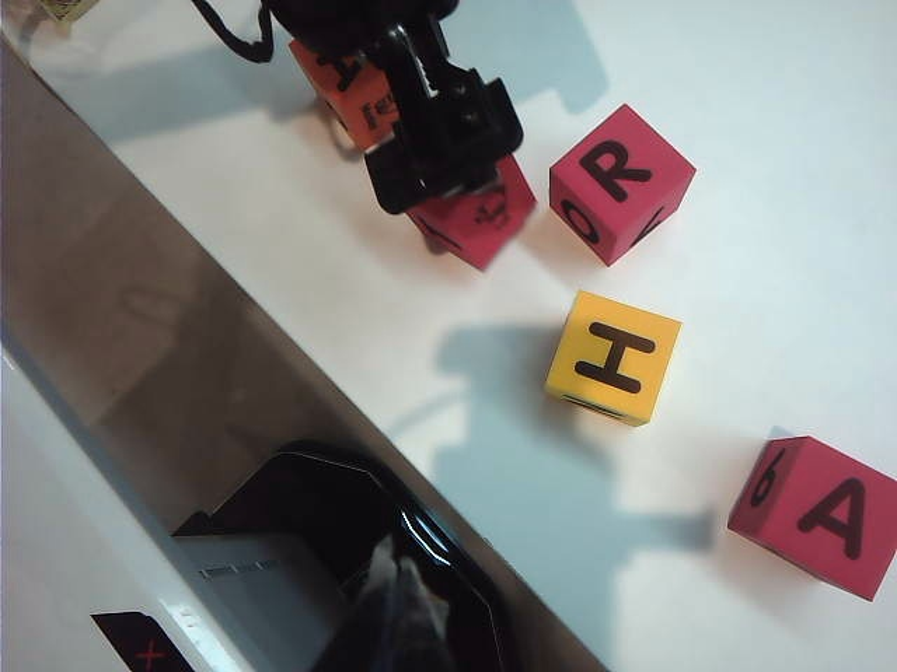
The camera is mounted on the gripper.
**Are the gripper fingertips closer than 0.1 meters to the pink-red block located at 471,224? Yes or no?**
No

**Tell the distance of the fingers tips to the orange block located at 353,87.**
0.318 meters

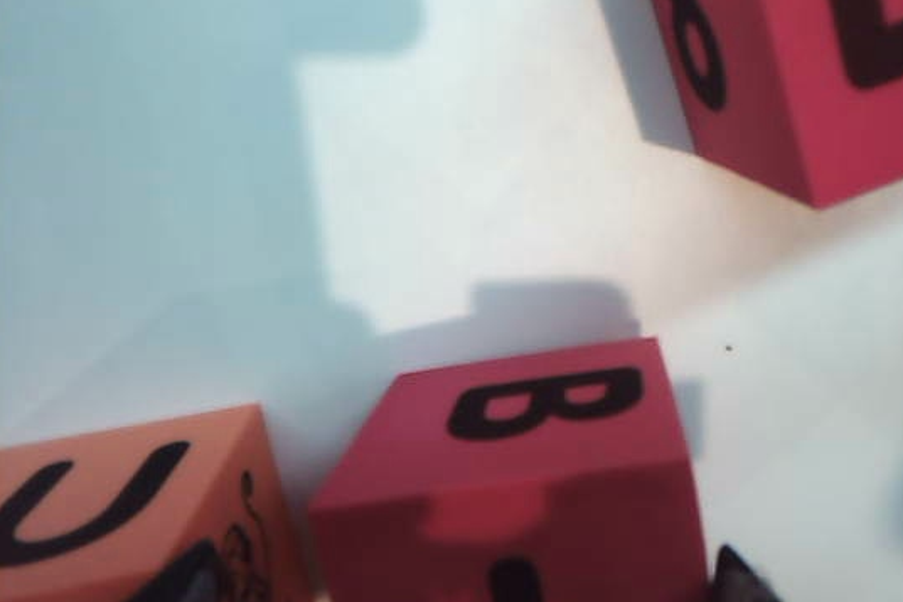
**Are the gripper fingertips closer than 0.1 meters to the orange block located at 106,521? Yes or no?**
Yes

